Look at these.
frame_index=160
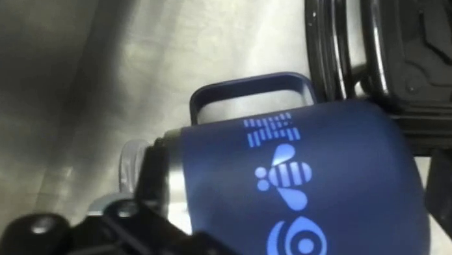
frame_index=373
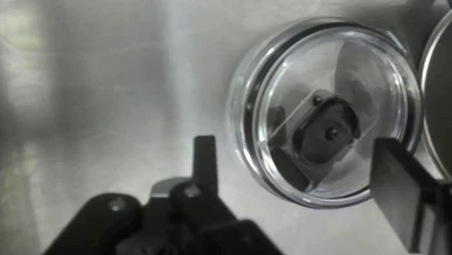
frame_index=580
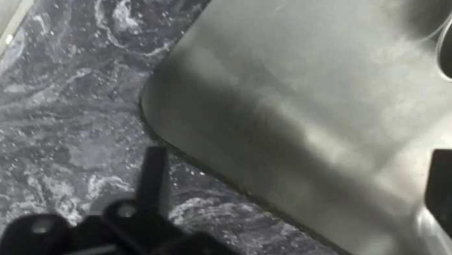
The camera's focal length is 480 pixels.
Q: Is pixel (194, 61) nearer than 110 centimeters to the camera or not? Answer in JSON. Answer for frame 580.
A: {"value": true}
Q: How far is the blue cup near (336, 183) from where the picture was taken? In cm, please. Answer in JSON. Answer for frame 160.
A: {"value_cm": 18.6}
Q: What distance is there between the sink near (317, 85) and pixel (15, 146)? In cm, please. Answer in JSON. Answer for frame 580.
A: {"value_cm": 29.0}
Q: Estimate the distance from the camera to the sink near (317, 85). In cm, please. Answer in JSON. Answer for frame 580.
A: {"value_cm": 48.8}
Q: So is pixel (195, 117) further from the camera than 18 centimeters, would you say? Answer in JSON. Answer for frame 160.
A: {"value": true}
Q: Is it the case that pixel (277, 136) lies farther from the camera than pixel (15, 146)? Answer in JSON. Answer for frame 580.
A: {"value": true}
